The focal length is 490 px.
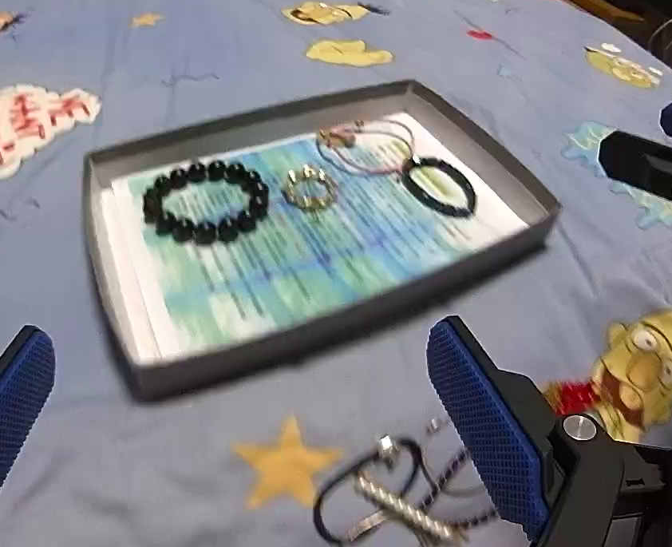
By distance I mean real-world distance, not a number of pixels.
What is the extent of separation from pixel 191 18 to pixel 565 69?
1.680 feet

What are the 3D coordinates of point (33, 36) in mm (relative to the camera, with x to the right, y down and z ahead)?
(-382, -297, 486)

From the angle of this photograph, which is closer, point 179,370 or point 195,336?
point 179,370

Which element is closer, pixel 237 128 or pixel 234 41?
pixel 237 128

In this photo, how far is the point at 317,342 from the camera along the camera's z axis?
264mm

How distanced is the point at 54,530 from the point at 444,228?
0.30 metres

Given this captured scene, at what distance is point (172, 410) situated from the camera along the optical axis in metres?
0.23

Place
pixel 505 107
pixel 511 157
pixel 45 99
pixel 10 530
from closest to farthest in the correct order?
pixel 10 530 → pixel 511 157 → pixel 45 99 → pixel 505 107

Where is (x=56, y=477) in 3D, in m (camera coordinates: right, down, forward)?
(-0.124, 0.102, 0.190)

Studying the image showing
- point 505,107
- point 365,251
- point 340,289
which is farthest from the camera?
point 505,107

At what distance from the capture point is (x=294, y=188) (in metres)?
0.36

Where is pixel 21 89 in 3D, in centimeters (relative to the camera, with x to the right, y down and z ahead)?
(-31.9, -18.2, 40.1)

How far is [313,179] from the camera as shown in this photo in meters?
0.37

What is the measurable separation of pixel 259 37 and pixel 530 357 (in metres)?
0.46

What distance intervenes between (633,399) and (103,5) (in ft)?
2.49

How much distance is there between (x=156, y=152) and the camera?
341mm

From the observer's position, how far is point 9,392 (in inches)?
3.08

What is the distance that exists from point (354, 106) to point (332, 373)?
0.804 feet

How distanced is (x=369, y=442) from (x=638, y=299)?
0.757 ft

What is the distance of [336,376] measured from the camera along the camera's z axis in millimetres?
262

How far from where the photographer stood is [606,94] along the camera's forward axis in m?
0.55

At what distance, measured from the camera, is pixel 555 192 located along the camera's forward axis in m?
0.39

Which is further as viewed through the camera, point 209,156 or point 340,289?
point 209,156
